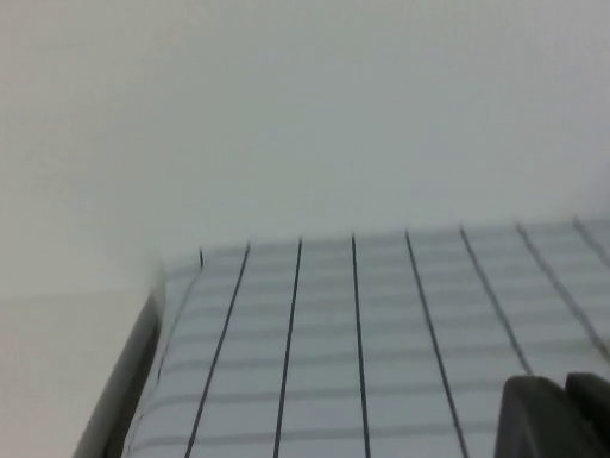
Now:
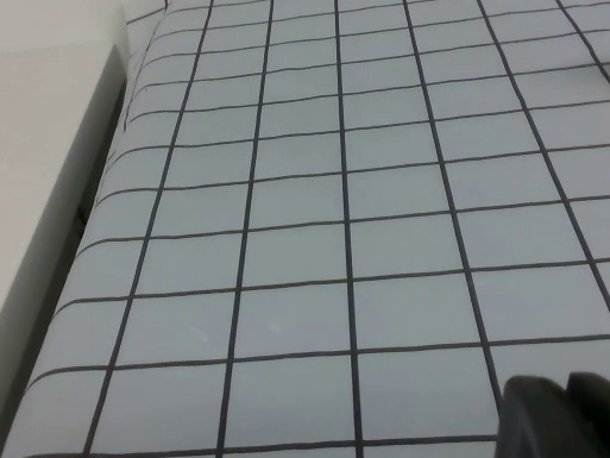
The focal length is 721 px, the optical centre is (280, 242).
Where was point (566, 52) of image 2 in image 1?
[566, 332]
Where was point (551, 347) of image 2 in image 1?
out of view
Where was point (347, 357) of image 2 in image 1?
out of view
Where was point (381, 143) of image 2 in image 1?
[398, 405]
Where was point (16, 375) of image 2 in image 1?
out of view
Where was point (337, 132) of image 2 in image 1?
[357, 392]
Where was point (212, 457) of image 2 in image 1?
out of view
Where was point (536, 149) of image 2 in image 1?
hidden
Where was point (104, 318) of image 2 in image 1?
out of view
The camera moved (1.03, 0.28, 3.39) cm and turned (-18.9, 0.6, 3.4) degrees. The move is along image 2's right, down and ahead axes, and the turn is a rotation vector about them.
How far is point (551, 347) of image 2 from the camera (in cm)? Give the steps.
Same point in image 1: out of view, so can't triangulate
Depth by eye ~ 25.4 cm
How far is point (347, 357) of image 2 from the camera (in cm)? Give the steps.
Same point in image 1: out of view, so can't triangulate
Depth by eye ~ 26.3 cm
